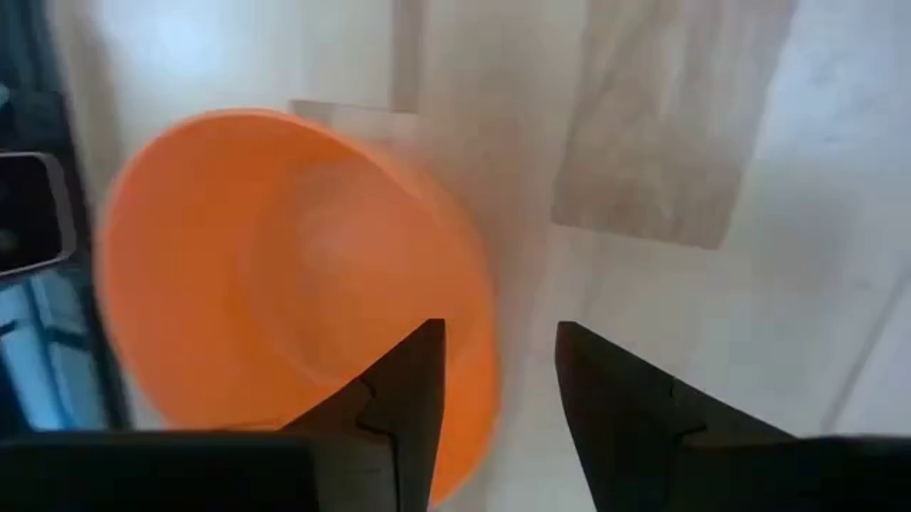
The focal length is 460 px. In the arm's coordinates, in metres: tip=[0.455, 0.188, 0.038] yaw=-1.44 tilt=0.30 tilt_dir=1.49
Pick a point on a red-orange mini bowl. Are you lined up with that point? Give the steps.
Red-orange mini bowl: pixel (272, 270)
Spot straight below the gripper: (530, 285)
Error right in the picture ~ -0.093 m
Error up in the picture ~ -0.003 m
Picture right, in the arm's axes = (cos(yaw), sin(yaw)) = (cos(-1.44), sin(-1.44)) = (0.130, -0.991)
Picture up, in the arm's axes = (-sin(yaw), cos(yaw)) = (0.991, 0.130)
Move = error right * picture right + error up * picture up = -0.093 * (0.130, -0.991) + (-0.003) * (0.991, 0.130) = (-0.015, 0.092) m
Target = tip + move = (0.455, 0.188) + (-0.015, 0.092) = (0.440, 0.280) m
Length of the move = sqrt((-0.015)**2 + 0.092**2) = 0.093 m
Lined up (within 0.02 m)? 0.093 >= 0.02, so no
